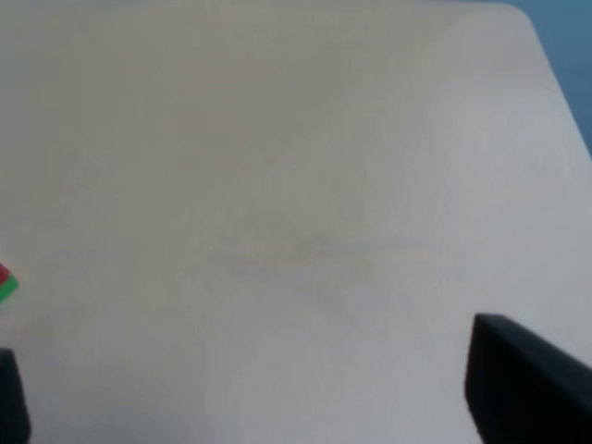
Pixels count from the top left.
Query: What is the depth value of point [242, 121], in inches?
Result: 19.2 in
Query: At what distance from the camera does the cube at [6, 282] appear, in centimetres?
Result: 38.4 cm
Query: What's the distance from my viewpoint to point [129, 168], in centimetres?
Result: 45.6 cm
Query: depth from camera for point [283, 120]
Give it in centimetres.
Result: 48.9 cm
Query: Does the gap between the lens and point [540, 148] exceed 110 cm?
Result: no
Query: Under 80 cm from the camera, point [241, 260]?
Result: yes
